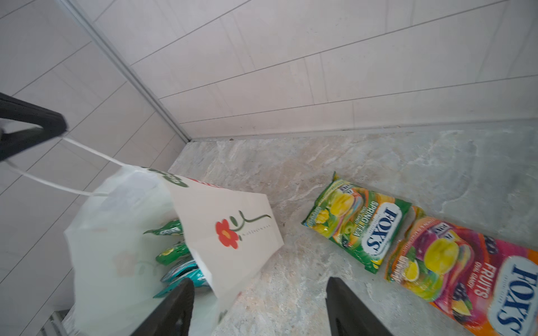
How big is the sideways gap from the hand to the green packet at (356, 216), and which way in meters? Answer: Right: 0.182 m.
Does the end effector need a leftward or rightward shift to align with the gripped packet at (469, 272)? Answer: Right.
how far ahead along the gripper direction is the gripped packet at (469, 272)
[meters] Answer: ~0.107 m.
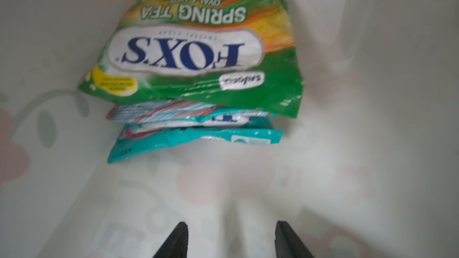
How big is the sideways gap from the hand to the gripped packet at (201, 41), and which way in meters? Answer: Left: 0.019 m.
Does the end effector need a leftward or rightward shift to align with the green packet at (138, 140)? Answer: Left.
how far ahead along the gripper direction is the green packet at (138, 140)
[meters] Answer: ~0.066 m.
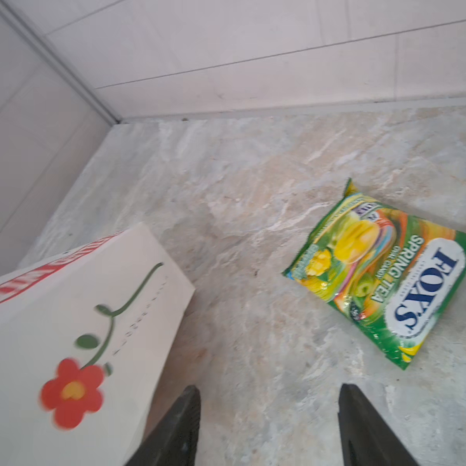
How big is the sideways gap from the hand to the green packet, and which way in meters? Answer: Right: 0.113 m.
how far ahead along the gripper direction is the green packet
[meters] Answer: ~0.159 m.
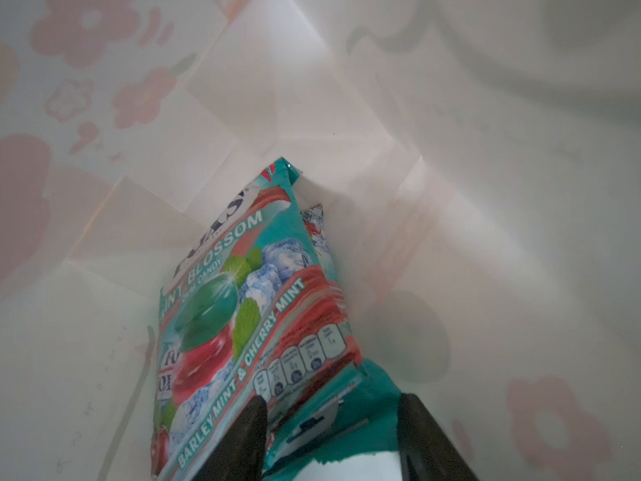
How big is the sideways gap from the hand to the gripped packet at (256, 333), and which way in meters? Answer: Left: 0.034 m.
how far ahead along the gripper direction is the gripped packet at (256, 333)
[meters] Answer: ~0.042 m.
